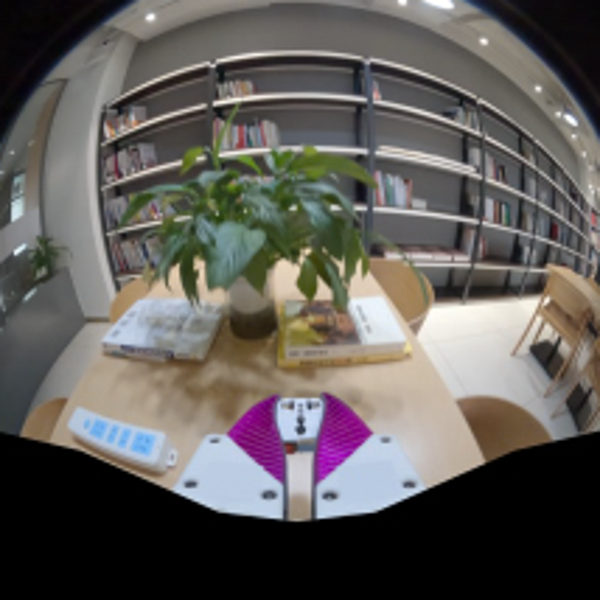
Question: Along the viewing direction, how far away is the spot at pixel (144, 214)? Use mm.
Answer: 1636 millimetres

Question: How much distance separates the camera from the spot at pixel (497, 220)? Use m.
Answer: 1.743 metres

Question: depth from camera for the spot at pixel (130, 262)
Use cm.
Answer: 183.1 centimetres

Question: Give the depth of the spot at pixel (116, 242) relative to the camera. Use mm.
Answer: 1764 millimetres

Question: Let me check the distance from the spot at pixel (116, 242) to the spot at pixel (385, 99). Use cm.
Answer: 268.2 centimetres

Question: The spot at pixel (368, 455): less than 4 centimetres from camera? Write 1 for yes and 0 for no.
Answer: 0

